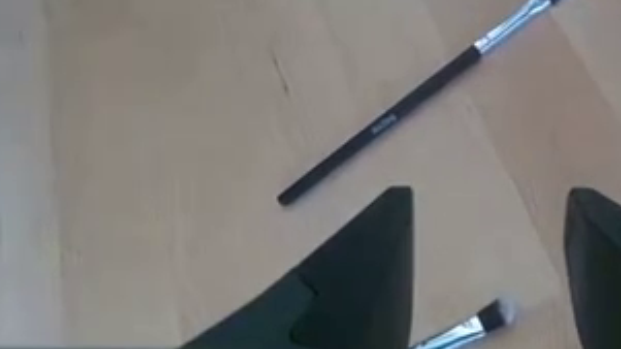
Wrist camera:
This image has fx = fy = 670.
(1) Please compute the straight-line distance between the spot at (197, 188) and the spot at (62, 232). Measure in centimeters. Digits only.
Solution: 6.3
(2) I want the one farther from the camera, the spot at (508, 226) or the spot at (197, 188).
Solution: spot at (197, 188)
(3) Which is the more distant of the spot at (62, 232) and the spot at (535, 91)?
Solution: spot at (62, 232)
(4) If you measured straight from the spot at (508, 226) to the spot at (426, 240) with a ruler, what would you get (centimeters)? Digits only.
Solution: 3.2
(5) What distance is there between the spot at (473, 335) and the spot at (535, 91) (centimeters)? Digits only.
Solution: 10.2
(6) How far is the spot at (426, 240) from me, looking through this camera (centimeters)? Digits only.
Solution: 25.6
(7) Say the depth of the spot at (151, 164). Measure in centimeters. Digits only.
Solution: 31.8
